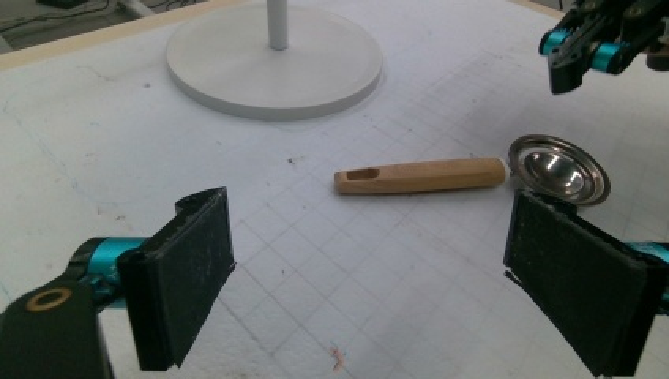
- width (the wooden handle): 2 centimeters.
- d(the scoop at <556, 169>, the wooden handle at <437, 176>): 10 centimeters.
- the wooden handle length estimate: 12 centimeters.
